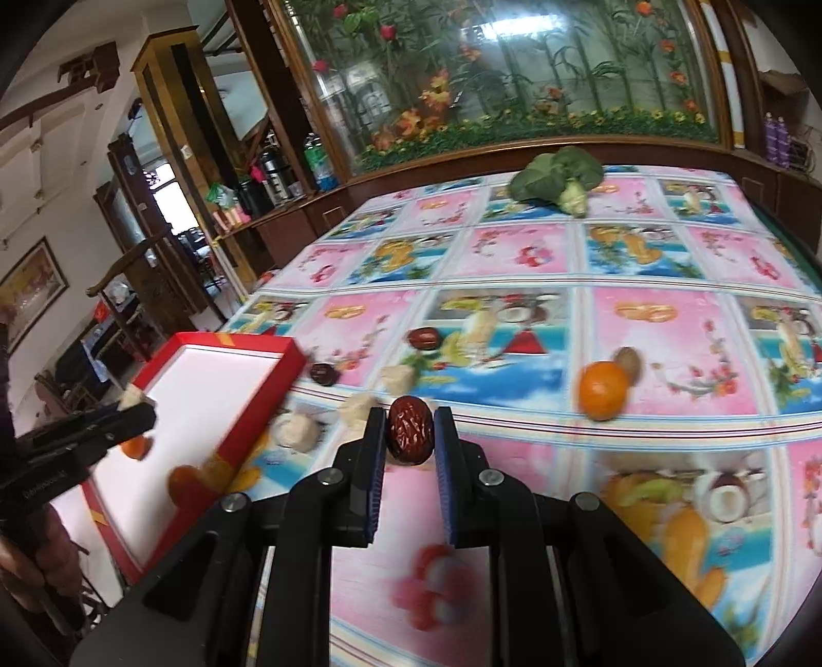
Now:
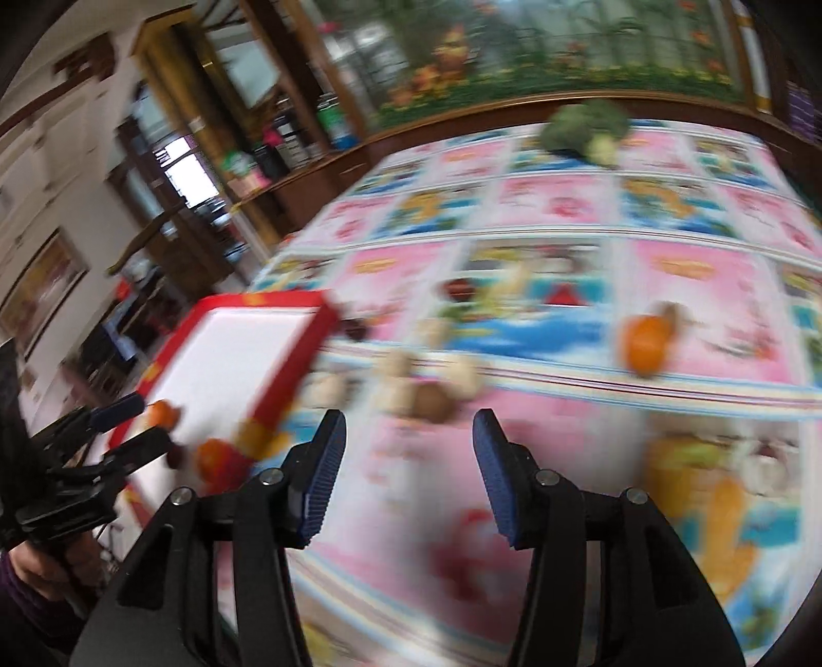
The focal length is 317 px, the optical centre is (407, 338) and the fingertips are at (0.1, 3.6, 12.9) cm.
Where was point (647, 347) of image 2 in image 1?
[606, 391]
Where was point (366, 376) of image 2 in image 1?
[334, 418]
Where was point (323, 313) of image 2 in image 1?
[294, 356]
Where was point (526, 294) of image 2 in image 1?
[491, 343]
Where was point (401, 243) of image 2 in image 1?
[372, 291]
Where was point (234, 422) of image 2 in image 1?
[202, 458]
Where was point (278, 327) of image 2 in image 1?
[249, 368]
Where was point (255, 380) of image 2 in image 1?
[224, 418]
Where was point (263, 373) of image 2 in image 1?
[233, 412]
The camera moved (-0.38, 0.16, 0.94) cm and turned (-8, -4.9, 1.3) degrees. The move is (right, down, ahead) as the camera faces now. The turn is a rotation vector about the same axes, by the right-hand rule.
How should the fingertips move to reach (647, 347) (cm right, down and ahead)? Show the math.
Same point in image 1: (606, 391)
Lens distortion: too large to triangulate
Estimated depth ≈ 11.8 cm
Right of the camera ≈ 11.3 cm
Down from the camera ≈ 0.4 cm
From the fingertips = (right, down, depth) - fingertips = (11.3, 0.4, 11.8) - (0.1, 3.6, 12.9) = (11.2, -3.2, -1.1) cm
Is that point where the fingertips would close? no
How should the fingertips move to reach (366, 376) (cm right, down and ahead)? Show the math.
Same point in image 1: (334, 418)
Lens distortion: small
With the camera's turn undone = (334, 418) rotated by (8, 4.9, -1.3) degrees = (365, 373)
Disparity in y = 373 - 376 = -3 px, too small to triangulate
Estimated depth ≈ 20.9 cm
Right of the camera = (x - centre x) · depth / focal length = (366 - 407) · 20.9 / 317 = -2.7 cm
Down from the camera = (y - centre y) · depth / focal length = (376 - 338) · 20.9 / 317 = 2.5 cm
From the fingertips = (right, down, depth) - fingertips = (-2.7, 2.5, 20.9) - (0.1, 3.6, 12.9) = (-2.8, -1.1, 8.0) cm
Is that point where the fingertips would close? no
